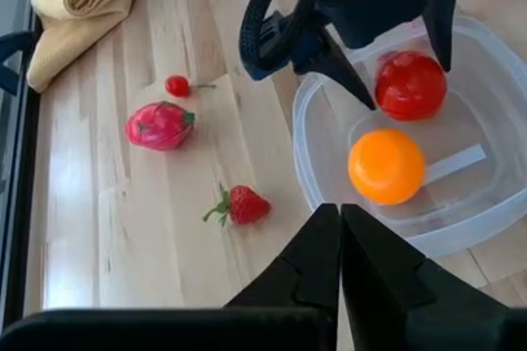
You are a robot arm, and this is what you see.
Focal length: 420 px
If the gripper shifted slightly left, as seen from its camera, would its distance to the orange ball become larger or smaller? larger
If the red tomato seen at 411,84 were pushed directly away from the centre of the photo, which way would it move in the image, left or right? right
Was the camera aimed too far right to have the red tomato seen at 411,84 centred? no
